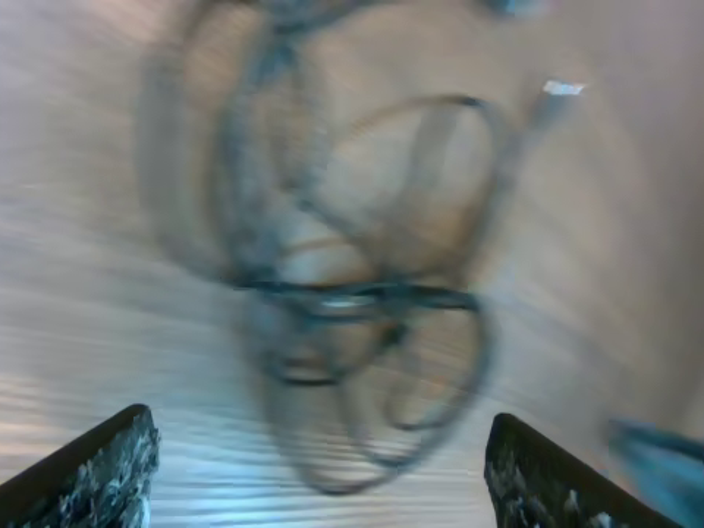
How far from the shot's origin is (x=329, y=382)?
258 mm

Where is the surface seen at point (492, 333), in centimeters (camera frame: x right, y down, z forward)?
(10.1, 5.1, 35.0)

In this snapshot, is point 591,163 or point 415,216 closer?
point 415,216

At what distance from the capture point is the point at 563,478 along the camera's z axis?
7.1cm

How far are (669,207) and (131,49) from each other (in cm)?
52.0

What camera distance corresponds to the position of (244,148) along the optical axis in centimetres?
18.5

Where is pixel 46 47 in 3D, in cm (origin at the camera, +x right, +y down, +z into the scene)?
(-9.1, -6.4, 13.5)

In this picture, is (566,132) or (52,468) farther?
(566,132)

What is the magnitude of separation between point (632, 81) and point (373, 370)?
11.50 inches

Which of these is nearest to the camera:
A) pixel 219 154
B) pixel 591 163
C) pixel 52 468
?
pixel 52 468

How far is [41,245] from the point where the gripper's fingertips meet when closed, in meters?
0.118

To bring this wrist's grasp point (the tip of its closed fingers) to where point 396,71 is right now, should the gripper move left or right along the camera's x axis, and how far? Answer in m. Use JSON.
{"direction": "right", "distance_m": 0.026}

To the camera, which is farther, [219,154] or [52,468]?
[219,154]

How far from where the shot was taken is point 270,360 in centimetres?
22.7

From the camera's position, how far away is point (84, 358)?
0.559 feet

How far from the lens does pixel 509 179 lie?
304 millimetres

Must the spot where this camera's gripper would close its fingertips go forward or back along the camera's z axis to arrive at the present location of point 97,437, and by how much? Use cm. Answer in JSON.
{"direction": "back", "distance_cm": 2.1}

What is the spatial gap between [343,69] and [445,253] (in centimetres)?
12.7

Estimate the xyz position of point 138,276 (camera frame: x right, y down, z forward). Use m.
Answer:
(-0.080, 0.005, 0.174)

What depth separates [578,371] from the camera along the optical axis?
48.0cm

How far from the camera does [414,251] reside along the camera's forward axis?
26.8cm

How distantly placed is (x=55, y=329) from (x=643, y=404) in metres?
0.730

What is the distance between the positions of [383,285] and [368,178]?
0.202 ft

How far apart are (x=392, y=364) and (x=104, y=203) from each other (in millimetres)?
187

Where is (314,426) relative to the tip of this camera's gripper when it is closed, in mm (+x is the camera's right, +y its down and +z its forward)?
(-15, 55, 166)

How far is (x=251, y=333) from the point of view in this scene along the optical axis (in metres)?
0.215

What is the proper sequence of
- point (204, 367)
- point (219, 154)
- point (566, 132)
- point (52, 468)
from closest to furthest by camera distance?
point (52, 468)
point (219, 154)
point (204, 367)
point (566, 132)
